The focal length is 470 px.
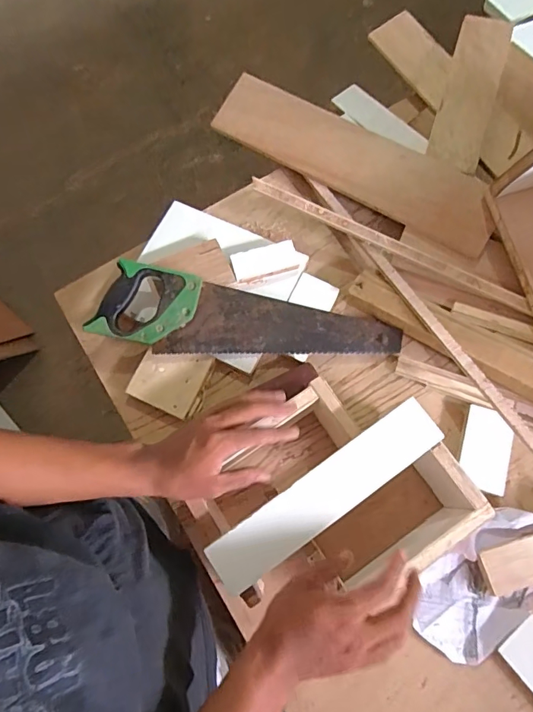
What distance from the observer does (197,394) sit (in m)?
0.66

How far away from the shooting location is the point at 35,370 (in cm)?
150.5

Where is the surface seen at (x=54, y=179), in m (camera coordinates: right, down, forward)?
(-0.785, -0.653, 1.734)

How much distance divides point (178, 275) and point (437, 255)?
1.309ft

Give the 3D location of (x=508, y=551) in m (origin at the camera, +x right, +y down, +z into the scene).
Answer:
(0.311, 0.251, 0.601)

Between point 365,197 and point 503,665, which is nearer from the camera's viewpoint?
point 503,665

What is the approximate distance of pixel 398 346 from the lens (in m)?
0.70

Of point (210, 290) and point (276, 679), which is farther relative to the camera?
point (210, 290)

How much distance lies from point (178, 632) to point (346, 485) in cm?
23.1

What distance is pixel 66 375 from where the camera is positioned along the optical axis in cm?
149.7

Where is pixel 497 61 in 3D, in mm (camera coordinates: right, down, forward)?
(396, -505, 802)

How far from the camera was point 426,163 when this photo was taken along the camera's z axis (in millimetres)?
762

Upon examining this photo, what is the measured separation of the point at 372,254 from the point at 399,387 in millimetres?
206

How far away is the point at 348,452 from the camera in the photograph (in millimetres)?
533

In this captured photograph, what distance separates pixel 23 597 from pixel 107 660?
87 millimetres

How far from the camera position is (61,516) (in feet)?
1.47

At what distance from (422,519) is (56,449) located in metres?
0.47

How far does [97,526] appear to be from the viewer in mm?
460

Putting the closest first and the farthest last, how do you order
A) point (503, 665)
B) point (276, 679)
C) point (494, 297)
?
point (276, 679) < point (503, 665) < point (494, 297)

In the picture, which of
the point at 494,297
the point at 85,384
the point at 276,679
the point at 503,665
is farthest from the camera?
the point at 85,384

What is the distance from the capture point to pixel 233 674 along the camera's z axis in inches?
16.27

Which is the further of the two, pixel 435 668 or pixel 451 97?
pixel 451 97

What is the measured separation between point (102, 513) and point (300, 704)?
339mm
